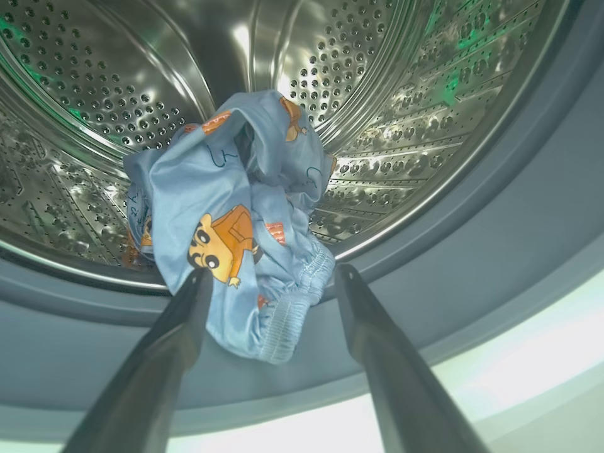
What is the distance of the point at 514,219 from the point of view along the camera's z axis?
147mm

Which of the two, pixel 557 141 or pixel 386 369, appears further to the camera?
pixel 557 141

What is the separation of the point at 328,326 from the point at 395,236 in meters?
0.07

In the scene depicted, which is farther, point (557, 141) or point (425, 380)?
point (557, 141)

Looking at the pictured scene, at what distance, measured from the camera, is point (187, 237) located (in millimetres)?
171

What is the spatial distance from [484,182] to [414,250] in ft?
0.17

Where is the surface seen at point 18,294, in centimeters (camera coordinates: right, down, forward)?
(-13.6, 3.3, 13.4)

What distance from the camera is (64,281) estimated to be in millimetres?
160

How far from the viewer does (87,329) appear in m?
0.14

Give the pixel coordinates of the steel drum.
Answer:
(68, 94)

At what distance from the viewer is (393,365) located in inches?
2.64

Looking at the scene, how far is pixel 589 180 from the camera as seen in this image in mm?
121

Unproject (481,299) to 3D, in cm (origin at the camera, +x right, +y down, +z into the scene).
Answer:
(8.2, 3.4, 14.4)

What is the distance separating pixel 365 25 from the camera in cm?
36.2

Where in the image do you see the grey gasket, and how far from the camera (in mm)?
[508,239], 146 mm

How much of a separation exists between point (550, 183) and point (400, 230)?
0.275 ft

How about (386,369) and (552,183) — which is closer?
(386,369)

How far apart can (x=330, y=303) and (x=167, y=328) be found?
0.12 metres

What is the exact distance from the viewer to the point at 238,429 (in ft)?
0.48
